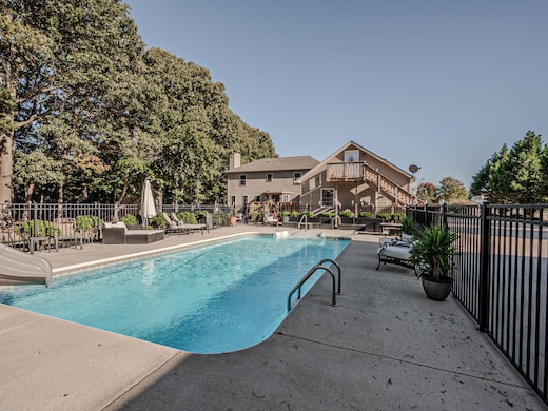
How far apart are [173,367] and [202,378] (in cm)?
41

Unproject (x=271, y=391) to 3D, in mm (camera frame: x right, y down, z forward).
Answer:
(-22, 1642, 2390)

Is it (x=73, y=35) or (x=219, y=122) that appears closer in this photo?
(x=73, y=35)

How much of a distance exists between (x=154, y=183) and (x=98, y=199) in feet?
38.1

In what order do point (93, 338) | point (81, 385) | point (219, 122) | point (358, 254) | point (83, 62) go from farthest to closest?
point (219, 122) > point (83, 62) > point (358, 254) > point (93, 338) > point (81, 385)

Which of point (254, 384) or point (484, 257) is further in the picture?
point (484, 257)

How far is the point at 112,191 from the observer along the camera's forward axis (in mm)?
23909

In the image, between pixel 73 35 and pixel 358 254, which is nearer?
pixel 358 254

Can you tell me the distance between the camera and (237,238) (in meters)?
15.5

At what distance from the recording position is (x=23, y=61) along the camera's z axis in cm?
1443

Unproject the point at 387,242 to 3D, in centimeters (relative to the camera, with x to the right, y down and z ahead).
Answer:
(341, 114, 826)

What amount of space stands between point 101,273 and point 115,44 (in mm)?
15982

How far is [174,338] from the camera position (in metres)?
4.83

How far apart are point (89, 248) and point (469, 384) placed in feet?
37.7

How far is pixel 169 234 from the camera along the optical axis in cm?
1526

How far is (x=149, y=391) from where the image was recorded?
2.37m

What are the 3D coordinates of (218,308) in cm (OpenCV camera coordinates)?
(-125, 233, 614)

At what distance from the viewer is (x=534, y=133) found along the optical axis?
3178cm

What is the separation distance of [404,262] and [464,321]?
2.86 m

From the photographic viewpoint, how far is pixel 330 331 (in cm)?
362

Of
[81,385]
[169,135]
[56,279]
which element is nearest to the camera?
[81,385]

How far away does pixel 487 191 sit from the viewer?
41876mm

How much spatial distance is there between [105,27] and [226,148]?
64.5 feet
